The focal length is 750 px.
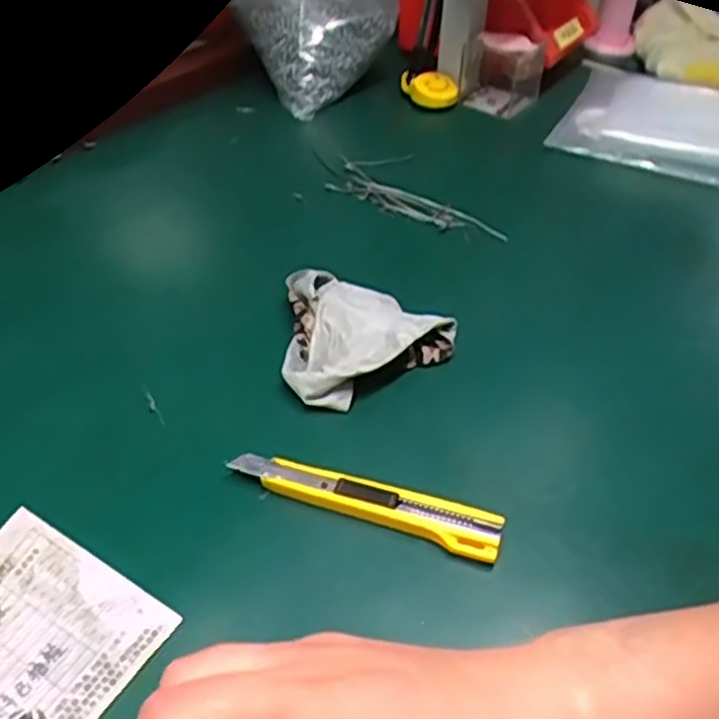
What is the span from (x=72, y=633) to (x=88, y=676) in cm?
2.0

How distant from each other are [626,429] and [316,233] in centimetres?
39.9

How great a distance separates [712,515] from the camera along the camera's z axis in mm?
774

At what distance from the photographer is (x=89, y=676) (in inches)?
11.51

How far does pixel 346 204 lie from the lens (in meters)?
0.562

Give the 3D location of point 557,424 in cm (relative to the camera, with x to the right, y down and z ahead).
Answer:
(21.9, 7.2, 82.6)

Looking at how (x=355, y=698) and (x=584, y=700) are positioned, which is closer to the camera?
(x=355, y=698)

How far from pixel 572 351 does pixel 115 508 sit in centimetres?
44.9

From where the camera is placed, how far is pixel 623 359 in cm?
70.0

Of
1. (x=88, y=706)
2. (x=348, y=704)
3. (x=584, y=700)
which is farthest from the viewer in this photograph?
(x=88, y=706)

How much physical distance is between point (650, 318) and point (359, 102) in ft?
1.117

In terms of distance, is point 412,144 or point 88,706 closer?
point 88,706

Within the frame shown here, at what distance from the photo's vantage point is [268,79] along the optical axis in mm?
706

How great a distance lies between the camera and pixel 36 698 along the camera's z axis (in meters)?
0.285

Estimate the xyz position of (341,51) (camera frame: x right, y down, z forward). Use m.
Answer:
(-0.016, -0.277, 0.672)

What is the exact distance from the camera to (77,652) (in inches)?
11.76

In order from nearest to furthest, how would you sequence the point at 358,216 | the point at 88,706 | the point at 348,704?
the point at 348,704, the point at 88,706, the point at 358,216

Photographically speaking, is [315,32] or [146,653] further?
[315,32]

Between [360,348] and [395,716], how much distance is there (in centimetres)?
24.6

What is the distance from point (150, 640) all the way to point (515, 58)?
56.7 centimetres

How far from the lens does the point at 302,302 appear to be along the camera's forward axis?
43.9 cm

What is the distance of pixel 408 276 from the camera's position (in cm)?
56.3

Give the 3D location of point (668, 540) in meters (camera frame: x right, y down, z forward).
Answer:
(0.344, 0.202, 0.830)
